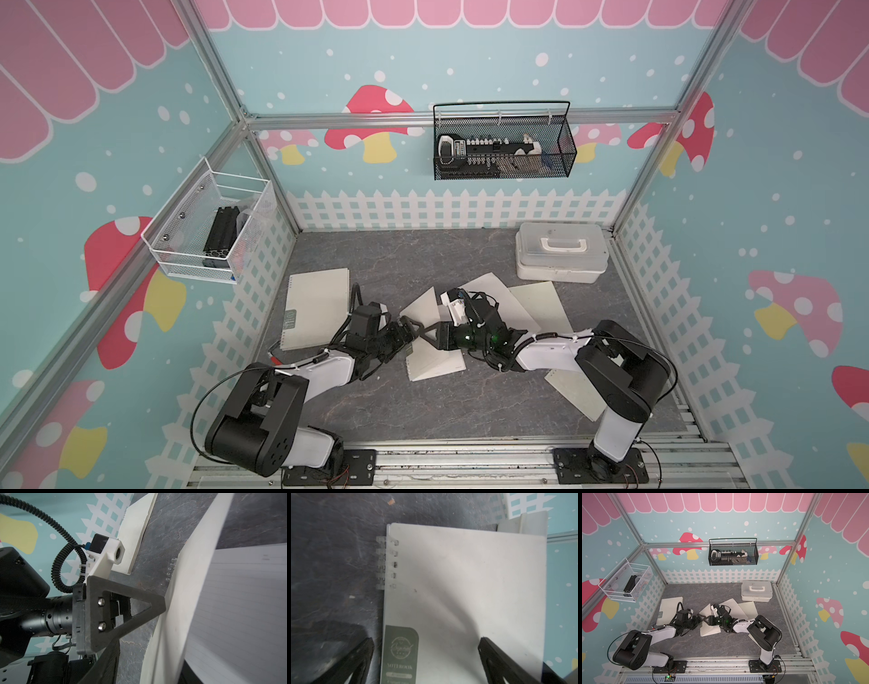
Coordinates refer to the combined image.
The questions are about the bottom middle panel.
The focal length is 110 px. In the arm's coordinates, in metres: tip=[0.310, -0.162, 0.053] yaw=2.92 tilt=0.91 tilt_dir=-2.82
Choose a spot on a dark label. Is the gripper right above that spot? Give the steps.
Dark label: at (400, 650)
Going straight down, the gripper lands at: (417, 641)
Error right in the image ≈ -0.010 m
Error up in the image ≈ -0.009 m
Image right, in the arm's axes = (cos(yaw), sin(yaw)) = (cos(2.92), sin(2.92)) = (-0.976, 0.220)
Image up, in the arm's axes = (-sin(yaw), cos(yaw)) = (-0.220, -0.976)
Move = error right · image right + error up · image up = -0.010 · (-0.976, 0.220) + (-0.009) · (-0.220, -0.976) = (0.012, 0.007) m
New position = tip + move = (0.310, -0.162) + (0.012, 0.007) = (0.322, -0.155) m
Distance to move = √(0.012² + 0.007²) = 0.014 m
Lined up (within 0.02 m)? 0.014 < 0.02, so yes
